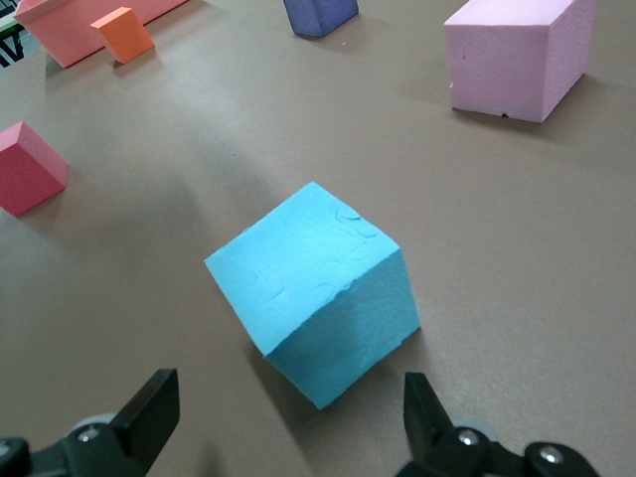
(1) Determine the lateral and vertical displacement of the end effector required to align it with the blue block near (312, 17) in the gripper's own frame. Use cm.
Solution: It's 0.5 centimetres right and 27.8 centimetres up.
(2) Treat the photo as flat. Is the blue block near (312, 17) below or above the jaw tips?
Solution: In the photo, the blue block near (312, 17) is above the jaw tips.
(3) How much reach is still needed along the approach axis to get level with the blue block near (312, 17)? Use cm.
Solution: Something like 30.0 centimetres.
